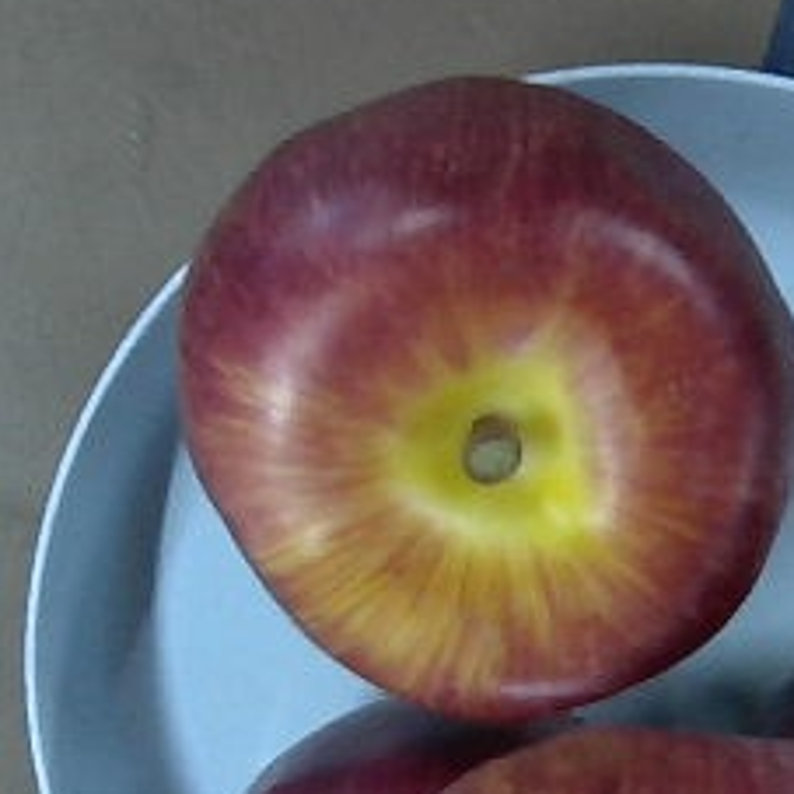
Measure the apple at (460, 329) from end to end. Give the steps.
True span ≈ 7.5 cm
Endpoints: (346, 112), (644, 678)
Span in pixels = sqrt((644 - 346)^2 + (678 - 112)^2) = 640 px
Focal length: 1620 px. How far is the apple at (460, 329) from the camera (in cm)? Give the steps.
Depth = focal length * true span / span in pixels = 1620 * 7.5 / 640 = 19.0 cm
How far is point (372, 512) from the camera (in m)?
0.18
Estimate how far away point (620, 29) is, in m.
0.24
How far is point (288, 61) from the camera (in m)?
0.24
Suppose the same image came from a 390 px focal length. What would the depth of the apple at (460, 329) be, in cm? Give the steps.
Depth = focal length * true span / span in pixels = 390 * 7.5 / 640 = 4.6 cm
